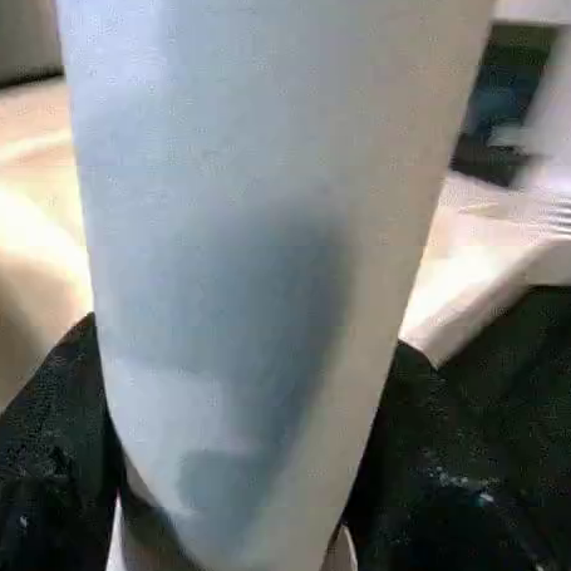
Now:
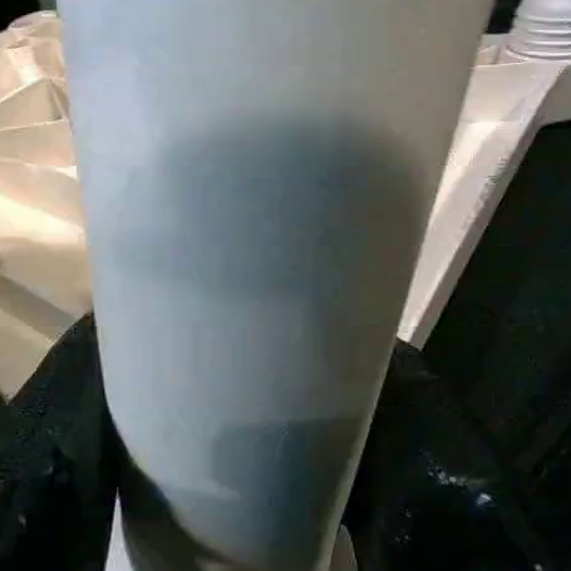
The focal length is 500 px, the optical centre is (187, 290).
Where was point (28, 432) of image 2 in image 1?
on the gripper
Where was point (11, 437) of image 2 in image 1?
on the gripper
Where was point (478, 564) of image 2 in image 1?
on the gripper
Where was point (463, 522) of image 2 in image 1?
on the gripper
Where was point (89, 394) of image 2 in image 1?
on the gripper
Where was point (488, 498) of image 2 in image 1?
on the gripper
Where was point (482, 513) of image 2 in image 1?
on the gripper
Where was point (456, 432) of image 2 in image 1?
on the gripper
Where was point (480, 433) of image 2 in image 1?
on the gripper
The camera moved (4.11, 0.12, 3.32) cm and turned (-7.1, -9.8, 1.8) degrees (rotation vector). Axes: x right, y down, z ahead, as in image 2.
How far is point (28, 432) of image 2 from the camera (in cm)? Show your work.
Match in image 1: it moves with the camera, so can't triangulate
Estimated depth ≈ 6.2 cm
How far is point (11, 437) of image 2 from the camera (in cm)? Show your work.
Match in image 1: it moves with the camera, so can't triangulate
Estimated depth ≈ 6.1 cm
